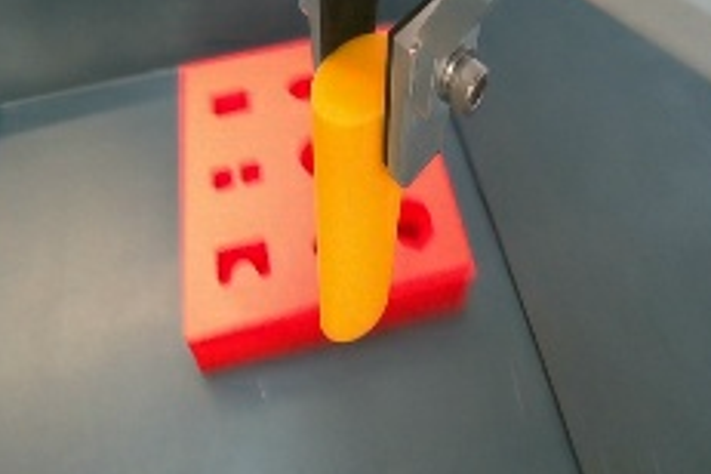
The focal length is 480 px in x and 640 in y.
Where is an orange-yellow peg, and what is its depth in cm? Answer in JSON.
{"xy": [355, 198], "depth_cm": 15.8}
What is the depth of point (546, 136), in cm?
43.5
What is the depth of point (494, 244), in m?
0.456
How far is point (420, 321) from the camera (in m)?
0.420
